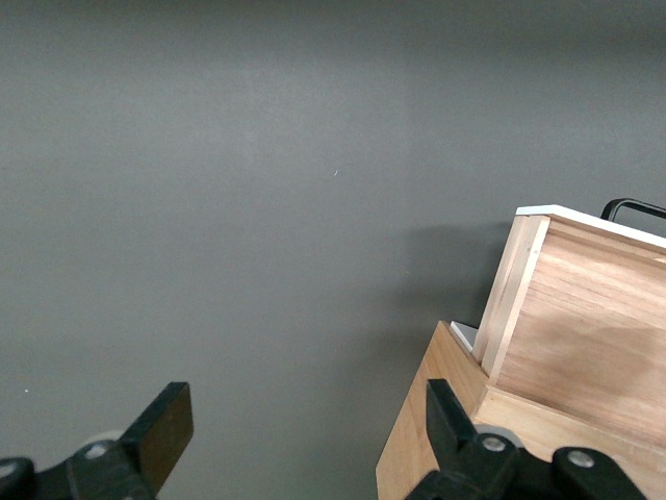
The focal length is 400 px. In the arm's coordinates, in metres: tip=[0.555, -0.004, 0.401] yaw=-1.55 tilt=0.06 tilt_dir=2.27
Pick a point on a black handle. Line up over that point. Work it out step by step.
Black handle: at (614, 205)
Spot straight below the gripper: (343, 261)
Offset right in the image ≈ 0.291 m
Offset up in the image ≈ 0.074 m
Image right, in the arm's axes = (cos(yaw), sin(yaw)) = (cos(-1.55), sin(-1.55)) = (0.021, -1.000)
Image up, in the arm's axes = (-sin(yaw), cos(yaw)) = (1.000, 0.021)
Move = offset right × image right + offset up × image up = 0.291 × (0.021, -1.000) + 0.074 × (1.000, 0.021) = (0.080, -0.289) m
Target = tip + move = (0.555, -0.004) + (0.080, -0.289) = (0.635, -0.293) m
Distance to move = √(0.080² + (-0.289)²) = 0.300 m
Lined up before the move (within 0.02 m)? 0.300 ≥ 0.02, so no
